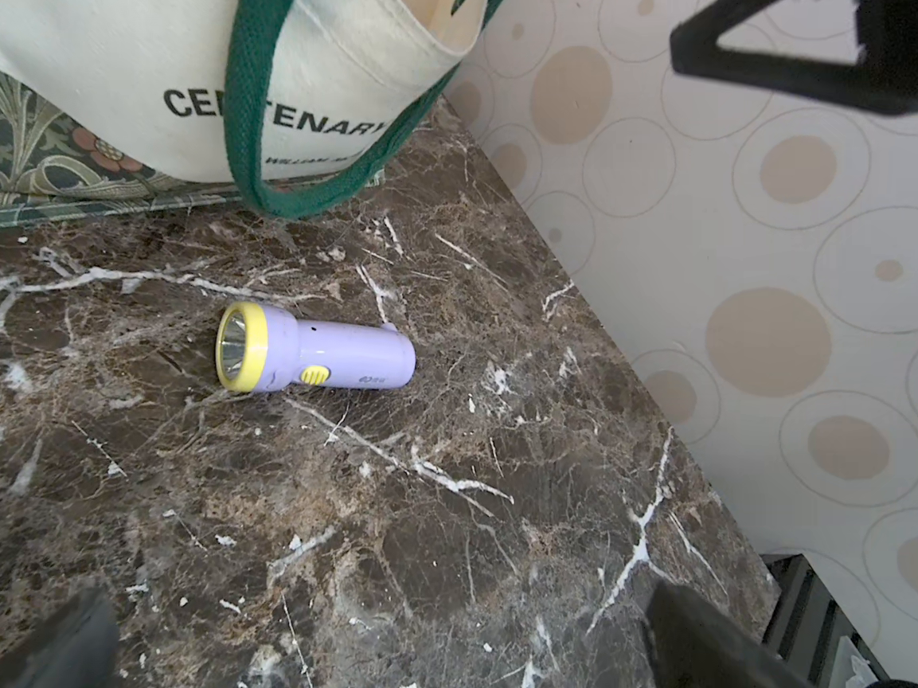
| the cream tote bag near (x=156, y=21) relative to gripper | 8.6 cm left, 8.9 cm up and 16.8 cm forward |
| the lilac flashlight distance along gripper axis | 17.8 cm |
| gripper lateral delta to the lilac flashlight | 5.3 cm left |
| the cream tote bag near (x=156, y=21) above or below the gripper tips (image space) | above |
